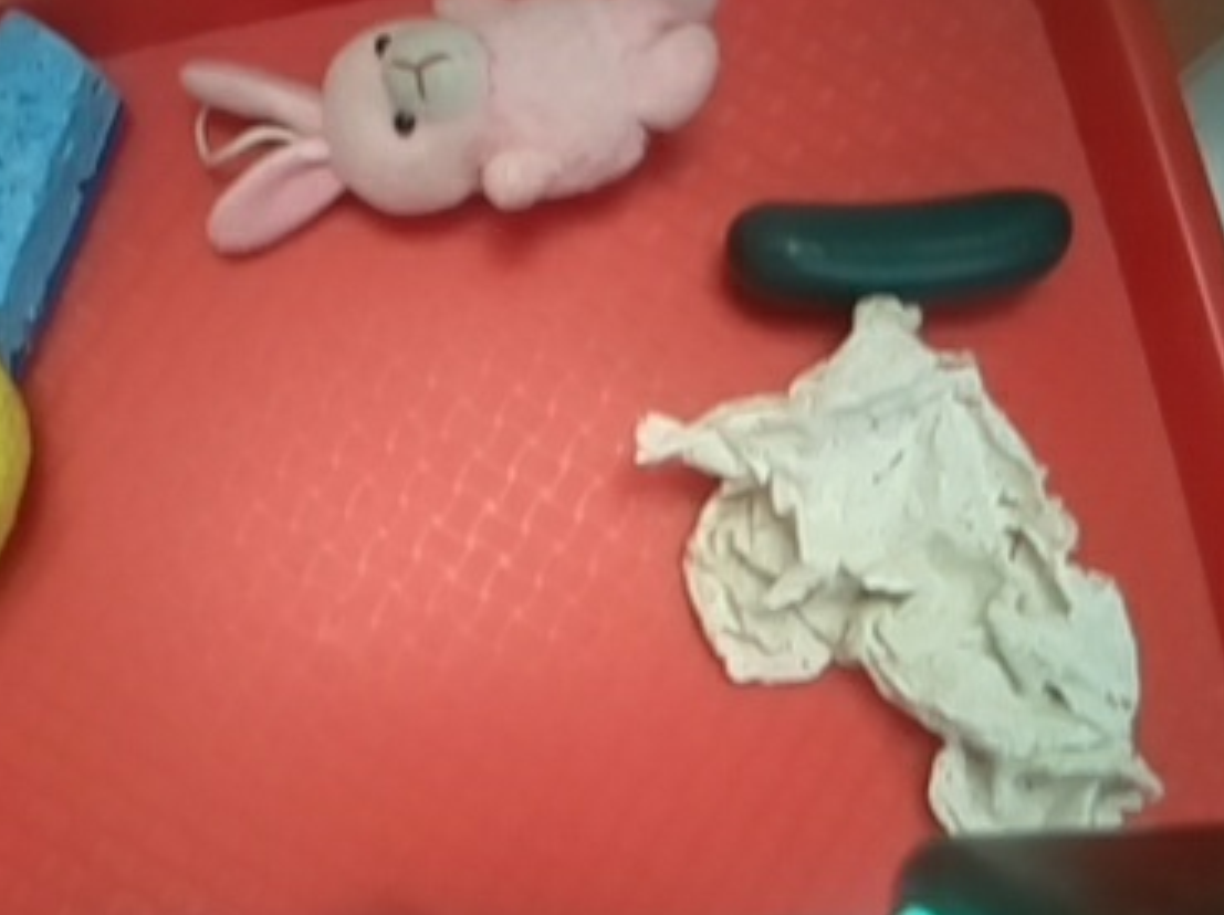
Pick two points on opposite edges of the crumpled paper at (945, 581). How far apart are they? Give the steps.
Physical size ≈ 6.2 cm
Opposite edges: (783, 682), (1062, 509)
Size in pixels = √((1062 - 783)² + (682 - 509)²) = 328 px
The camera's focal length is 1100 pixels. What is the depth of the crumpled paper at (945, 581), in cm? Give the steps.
Depth = focal length × physical size / size in pixels = 1100 × 6.2 / 328 = 20.8 cm
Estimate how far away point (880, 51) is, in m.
0.23
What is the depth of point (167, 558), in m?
0.22
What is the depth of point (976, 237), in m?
0.21
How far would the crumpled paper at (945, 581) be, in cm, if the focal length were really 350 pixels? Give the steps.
Depth = focal length × physical size / size in pixels = 350 × 6.2 / 328 = 6.6 cm
